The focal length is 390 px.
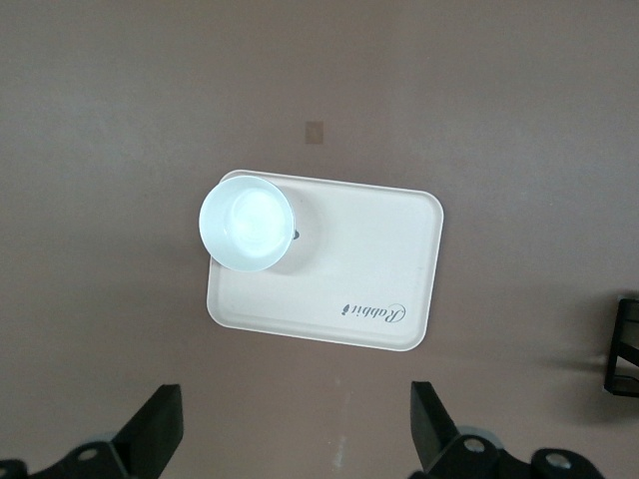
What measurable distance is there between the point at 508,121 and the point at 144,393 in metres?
0.636

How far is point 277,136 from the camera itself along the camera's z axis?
0.519 metres

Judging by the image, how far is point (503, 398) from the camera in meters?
0.536

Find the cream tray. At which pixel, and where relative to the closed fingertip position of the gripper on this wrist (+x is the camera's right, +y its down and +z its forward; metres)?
(321, 284), offset (0.009, -0.006, 0.370)

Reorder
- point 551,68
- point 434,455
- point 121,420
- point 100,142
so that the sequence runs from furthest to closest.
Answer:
point 121,420
point 100,142
point 551,68
point 434,455

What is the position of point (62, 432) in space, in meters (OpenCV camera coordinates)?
(-0.394, 0.286, 0.581)

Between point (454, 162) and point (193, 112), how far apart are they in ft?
1.170

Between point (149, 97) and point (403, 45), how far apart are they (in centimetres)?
34.7

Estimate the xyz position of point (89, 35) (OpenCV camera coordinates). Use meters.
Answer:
(-0.316, -0.283, 0.520)

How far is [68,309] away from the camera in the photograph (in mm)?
562

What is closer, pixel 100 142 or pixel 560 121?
pixel 560 121

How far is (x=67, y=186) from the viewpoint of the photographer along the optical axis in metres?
0.543

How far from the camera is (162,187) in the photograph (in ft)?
1.756

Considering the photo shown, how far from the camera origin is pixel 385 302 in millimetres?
531

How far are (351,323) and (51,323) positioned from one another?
0.442 m

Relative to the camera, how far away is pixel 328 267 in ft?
1.743

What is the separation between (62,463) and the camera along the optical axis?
101 millimetres
